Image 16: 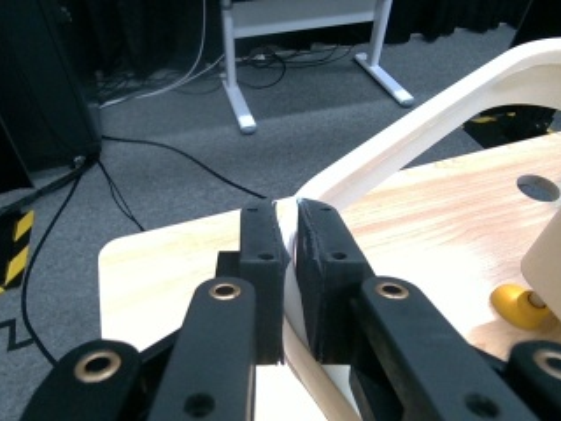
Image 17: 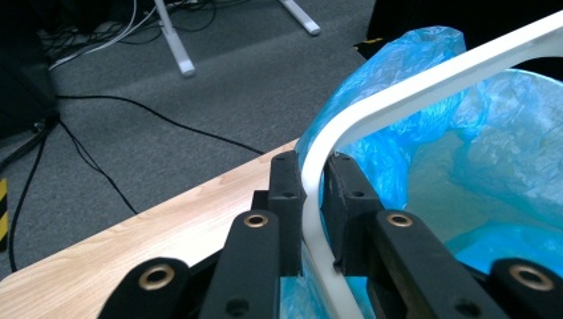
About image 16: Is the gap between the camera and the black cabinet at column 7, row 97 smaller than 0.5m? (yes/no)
No.
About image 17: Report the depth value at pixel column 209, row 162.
~1.20m.
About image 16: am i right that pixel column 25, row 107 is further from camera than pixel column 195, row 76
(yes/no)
No.
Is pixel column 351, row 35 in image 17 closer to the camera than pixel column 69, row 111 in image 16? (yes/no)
No.
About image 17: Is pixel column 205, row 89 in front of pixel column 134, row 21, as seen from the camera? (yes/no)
Yes.
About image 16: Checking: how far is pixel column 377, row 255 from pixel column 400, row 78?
~1.77m.
